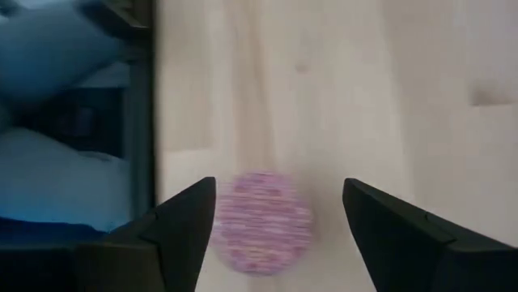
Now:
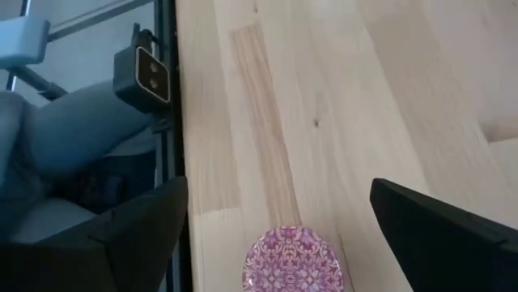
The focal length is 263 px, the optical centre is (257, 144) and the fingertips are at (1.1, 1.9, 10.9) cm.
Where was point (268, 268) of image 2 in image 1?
[236, 211]
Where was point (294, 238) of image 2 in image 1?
[265, 184]
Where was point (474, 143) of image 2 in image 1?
[458, 104]
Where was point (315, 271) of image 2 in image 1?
[283, 216]
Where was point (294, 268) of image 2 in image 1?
[261, 212]
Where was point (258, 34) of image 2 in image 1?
out of view
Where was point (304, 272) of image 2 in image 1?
[271, 216]
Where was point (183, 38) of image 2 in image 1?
out of view
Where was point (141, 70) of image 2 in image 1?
out of view
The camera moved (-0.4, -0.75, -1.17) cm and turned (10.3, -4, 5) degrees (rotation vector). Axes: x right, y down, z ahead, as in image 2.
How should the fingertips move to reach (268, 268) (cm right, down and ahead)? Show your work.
Match in image 1: (236, 211)
Lens distortion: small
Corrected for the turn = (236, 211) rotated by (-10.3, 4, -5) degrees = (262, 265)
Shift in x = 262 - 268 = -6 px, too small to triangulate
Depth by eye ≈ 15.5 cm
Right of the camera = (x - centre x) · depth / focal length = (268 - 257) · 15.5 / 263 = 0.6 cm
Down from the camera = (y - centre y) · depth / focal length = (268 - 144) · 15.5 / 263 = 7.3 cm
From the fingertips = (right, down, depth) - fingertips = (0.6, 7.3, 15.5) - (1.1, 1.9, 10.9) = (-0.5, 5.4, 4.6) cm
If I closed now, would that point be between the fingertips? no
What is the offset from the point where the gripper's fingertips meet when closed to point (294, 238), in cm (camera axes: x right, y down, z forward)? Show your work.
Match in image 1: (265, 184)
Lens distortion: small
Corrected for the turn = (265, 184) rotated by (-10.3, 4, -5) degrees = (290, 233)
Shift in y = 233 - 238 = -5 px, too small to triangulate
Depth by eye ≈ 15.8 cm
Right of the camera = (x - centre x) · depth / focal length = (294 - 257) · 15.8 / 263 = 2.2 cm
Down from the camera = (y - centre y) · depth / focal length = (238 - 144) · 15.8 / 263 = 5.6 cm
From the fingertips = (right, down, depth) - fingertips = (2.2, 5.6, 15.8) - (1.1, 1.9, 10.9) = (1.1, 3.7, 4.9) cm
If I closed now, would that point be between the fingertips? no
